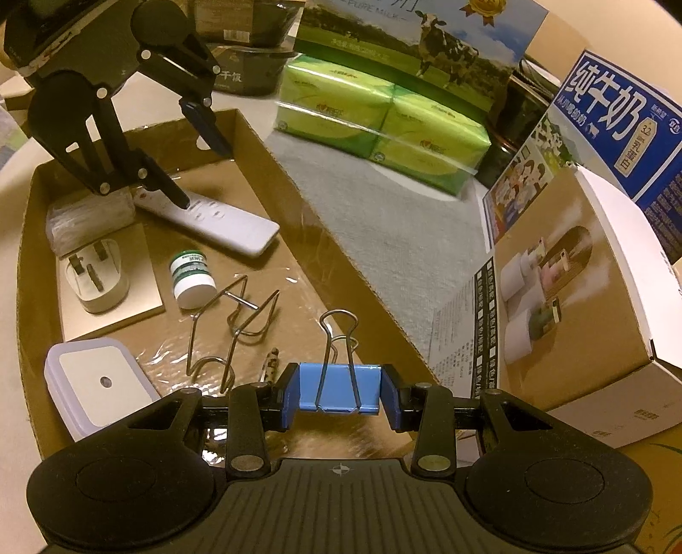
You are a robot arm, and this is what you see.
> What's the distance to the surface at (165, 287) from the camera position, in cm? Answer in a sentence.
The camera sees the surface at (165, 287) at a depth of 22.1 centimeters.
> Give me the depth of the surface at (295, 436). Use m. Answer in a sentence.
In this image, the depth of the surface at (295, 436) is roughly 0.195 meters.
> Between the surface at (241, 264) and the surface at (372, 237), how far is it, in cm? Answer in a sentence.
The surface at (372, 237) and the surface at (241, 264) sit about 13.3 centimeters from each other.
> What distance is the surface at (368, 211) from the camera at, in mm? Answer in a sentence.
The surface at (368, 211) sits 334 millimeters from the camera.
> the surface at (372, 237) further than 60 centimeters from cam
No
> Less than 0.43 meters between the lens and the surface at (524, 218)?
Yes
